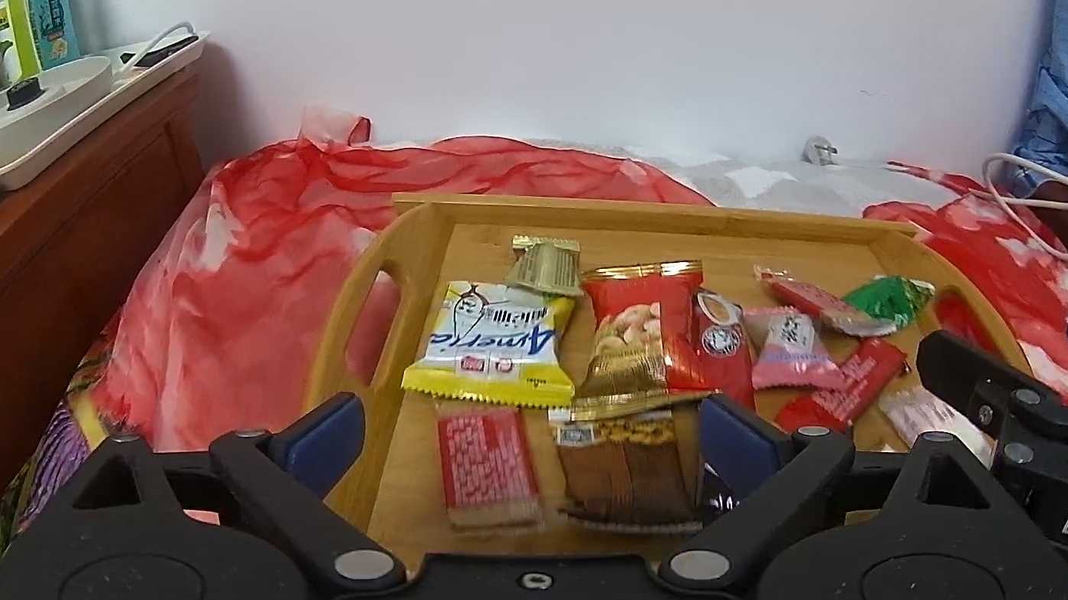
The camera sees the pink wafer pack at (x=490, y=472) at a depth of 21 cm.
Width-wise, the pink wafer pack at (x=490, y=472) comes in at 4 cm.
